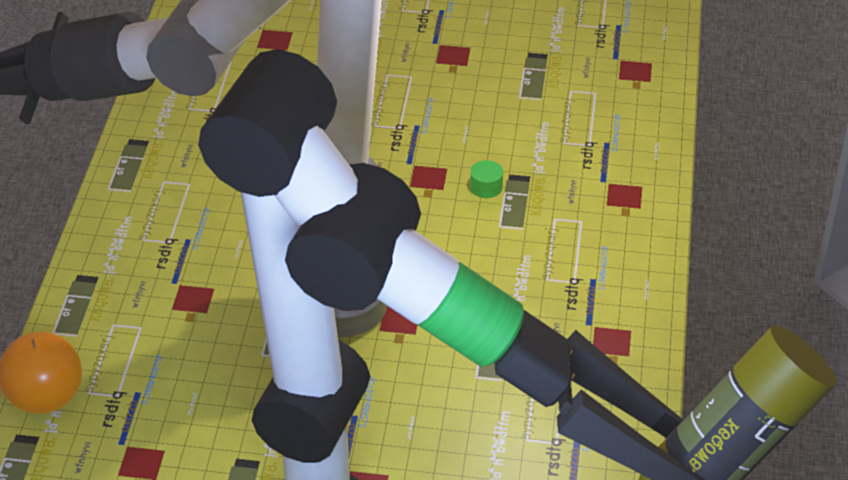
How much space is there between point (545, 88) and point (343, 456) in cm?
64.5

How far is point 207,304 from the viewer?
68.78 inches

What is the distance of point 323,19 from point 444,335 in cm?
35.0

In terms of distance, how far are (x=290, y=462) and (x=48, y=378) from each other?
274mm

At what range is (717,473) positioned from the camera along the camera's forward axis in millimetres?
1278

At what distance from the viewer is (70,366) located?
63.81 inches

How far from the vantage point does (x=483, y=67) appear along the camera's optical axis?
2002 millimetres

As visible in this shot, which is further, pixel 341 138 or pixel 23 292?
pixel 23 292

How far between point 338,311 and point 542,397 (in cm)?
47.2

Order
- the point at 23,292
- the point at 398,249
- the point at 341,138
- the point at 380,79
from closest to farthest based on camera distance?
the point at 398,249 < the point at 341,138 < the point at 380,79 < the point at 23,292

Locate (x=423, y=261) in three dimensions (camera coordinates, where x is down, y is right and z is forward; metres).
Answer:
(0.015, 0.000, 1.228)

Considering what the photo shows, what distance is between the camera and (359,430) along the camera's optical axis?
64.41 inches

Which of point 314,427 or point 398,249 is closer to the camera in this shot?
point 398,249

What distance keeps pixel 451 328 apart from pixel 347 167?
0.131m

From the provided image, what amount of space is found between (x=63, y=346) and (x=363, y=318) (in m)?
0.278

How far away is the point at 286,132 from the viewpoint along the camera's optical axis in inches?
47.21

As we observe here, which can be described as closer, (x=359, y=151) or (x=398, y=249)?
(x=398, y=249)

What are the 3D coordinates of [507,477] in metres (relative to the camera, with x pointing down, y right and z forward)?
(0.210, 0.074, 1.598)

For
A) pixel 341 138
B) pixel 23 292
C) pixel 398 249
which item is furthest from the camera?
pixel 23 292

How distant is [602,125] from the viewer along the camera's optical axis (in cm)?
193.3

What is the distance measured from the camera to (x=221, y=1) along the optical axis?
58.82 inches

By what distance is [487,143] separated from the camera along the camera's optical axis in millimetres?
1912

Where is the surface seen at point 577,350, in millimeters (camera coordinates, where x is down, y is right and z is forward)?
(80, 111, 1310)
